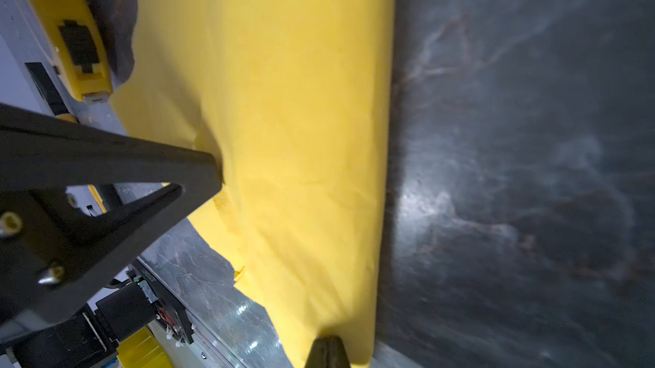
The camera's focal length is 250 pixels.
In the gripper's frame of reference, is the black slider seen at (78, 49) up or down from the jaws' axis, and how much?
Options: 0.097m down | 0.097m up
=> 0.097m up
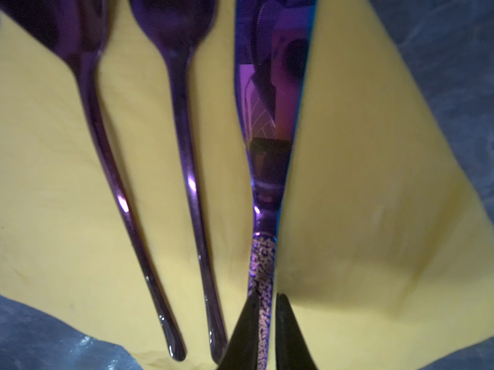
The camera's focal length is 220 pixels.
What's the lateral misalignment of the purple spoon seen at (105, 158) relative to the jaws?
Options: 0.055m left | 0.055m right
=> 0.055m left
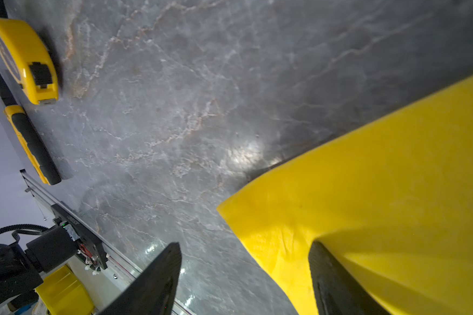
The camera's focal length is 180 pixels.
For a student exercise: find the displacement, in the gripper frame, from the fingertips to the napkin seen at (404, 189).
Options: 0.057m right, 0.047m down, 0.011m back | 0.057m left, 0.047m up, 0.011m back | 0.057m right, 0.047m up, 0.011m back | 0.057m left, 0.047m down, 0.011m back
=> 0.057m right, 0.047m up, 0.011m back
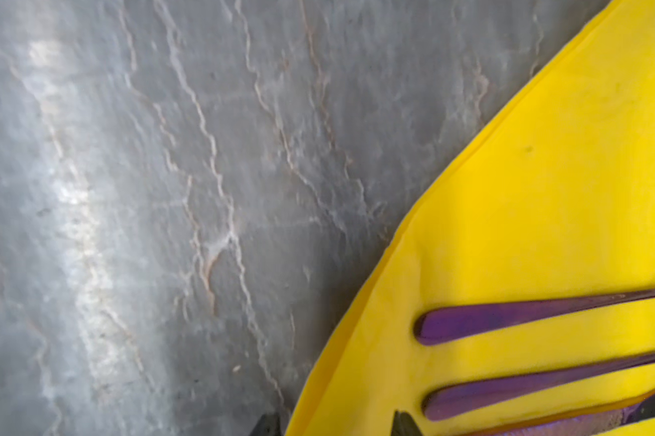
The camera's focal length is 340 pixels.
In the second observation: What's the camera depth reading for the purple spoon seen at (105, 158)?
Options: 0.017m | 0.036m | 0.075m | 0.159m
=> 0.075m
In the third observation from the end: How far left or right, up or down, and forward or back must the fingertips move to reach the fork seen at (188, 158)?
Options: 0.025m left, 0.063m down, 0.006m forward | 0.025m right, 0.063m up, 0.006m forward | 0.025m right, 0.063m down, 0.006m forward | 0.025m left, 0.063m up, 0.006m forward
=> 0.025m left, 0.063m up, 0.006m forward
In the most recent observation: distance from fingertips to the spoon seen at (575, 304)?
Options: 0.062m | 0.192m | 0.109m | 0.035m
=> 0.109m
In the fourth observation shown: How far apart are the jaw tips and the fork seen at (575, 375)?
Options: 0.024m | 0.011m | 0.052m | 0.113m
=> 0.113m
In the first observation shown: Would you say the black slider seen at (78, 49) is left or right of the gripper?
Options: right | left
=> left
